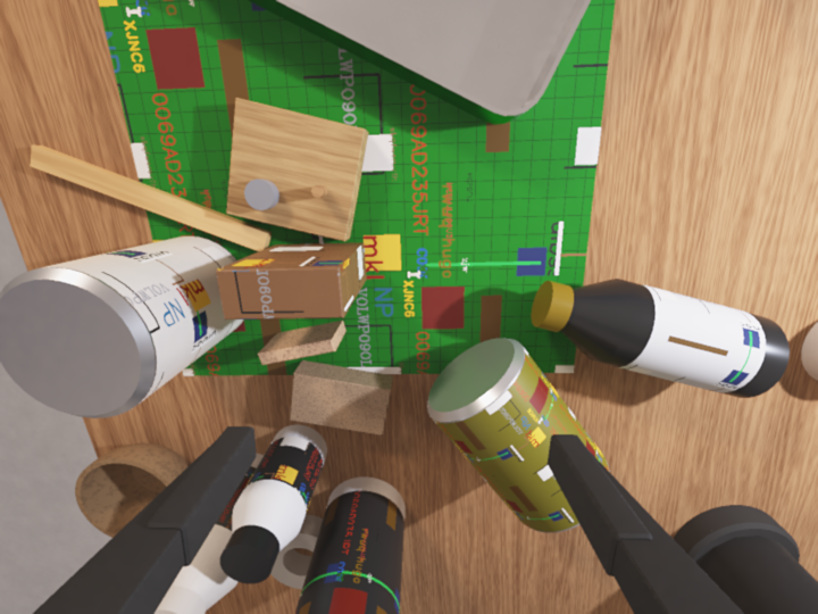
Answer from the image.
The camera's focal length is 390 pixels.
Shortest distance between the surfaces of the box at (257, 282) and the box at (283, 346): 3.0 centimetres
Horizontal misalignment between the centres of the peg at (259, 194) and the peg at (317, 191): 3.6 centimetres
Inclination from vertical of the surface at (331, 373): 1 degree
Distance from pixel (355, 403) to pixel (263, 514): 8.6 centimetres
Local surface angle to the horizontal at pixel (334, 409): 0 degrees
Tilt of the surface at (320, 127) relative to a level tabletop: 0 degrees
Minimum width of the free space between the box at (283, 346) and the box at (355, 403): 1.6 centimetres
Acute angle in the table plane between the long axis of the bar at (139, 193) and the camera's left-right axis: 21 degrees
